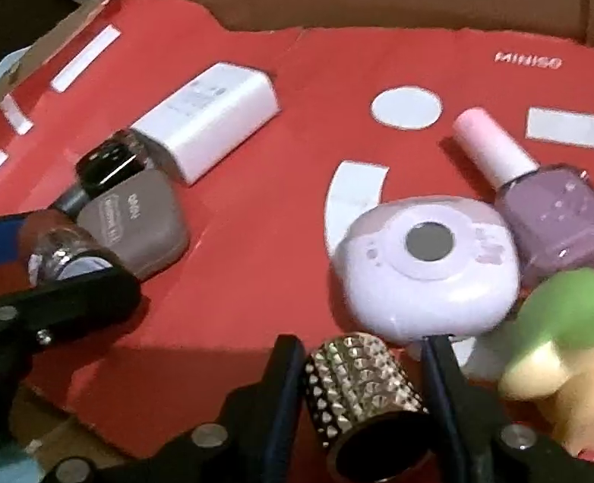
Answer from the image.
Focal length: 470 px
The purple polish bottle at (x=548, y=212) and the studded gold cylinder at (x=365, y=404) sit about 8.1 cm from each other.
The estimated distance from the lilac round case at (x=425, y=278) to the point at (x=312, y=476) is 6.2 cm.
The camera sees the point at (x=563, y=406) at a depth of 8.6 cm.
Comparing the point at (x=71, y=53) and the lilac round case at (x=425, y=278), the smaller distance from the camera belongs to the lilac round case at (x=425, y=278).
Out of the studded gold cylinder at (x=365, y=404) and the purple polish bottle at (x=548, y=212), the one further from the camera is the purple polish bottle.
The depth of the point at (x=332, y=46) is 25.2 cm.
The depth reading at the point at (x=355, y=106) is 21.0 cm.
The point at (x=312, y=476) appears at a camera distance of 11.4 cm.
